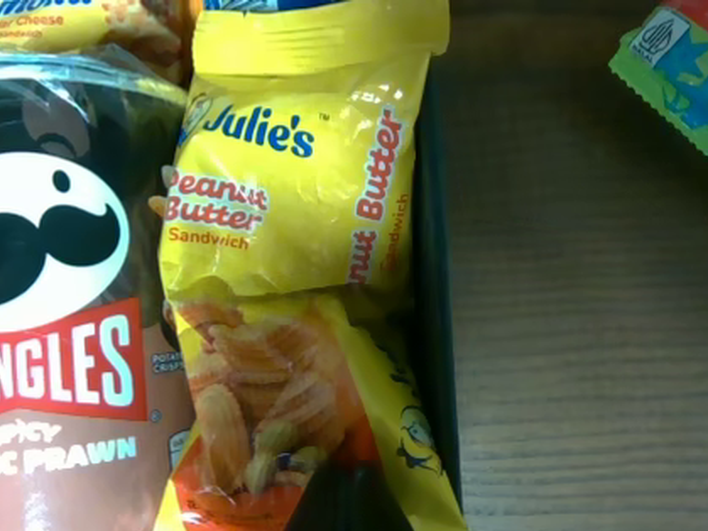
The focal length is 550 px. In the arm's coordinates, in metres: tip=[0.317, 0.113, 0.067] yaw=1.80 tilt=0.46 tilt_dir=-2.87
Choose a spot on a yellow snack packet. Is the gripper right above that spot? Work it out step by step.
Yellow snack packet: at (301, 383)
Spot straight below the gripper: (345, 420)
Offset right in the picture ≈ -0.007 m
Offset up in the picture ≈ 0.020 m
Picture right, in the arm's axes = (cos(yaw), sin(yaw)) = (cos(1.80), sin(1.80)) = (-0.227, 0.974)
Picture up, in the arm's axes = (-sin(yaw), cos(yaw)) = (-0.974, -0.227)
Move = offset right * picture right + offset up * picture up = -0.007 * (-0.227, 0.974) + 0.020 * (-0.974, -0.227) = (-0.018, -0.011) m
Target = tip + move = (0.317, 0.113) + (-0.018, -0.011) = (0.299, 0.102) m
Length of the move = sqrt((-0.018)^2 + (-0.011)^2) = 0.021 m
Lined up (within 0.02 m)? 0.021 >= 0.02, so no
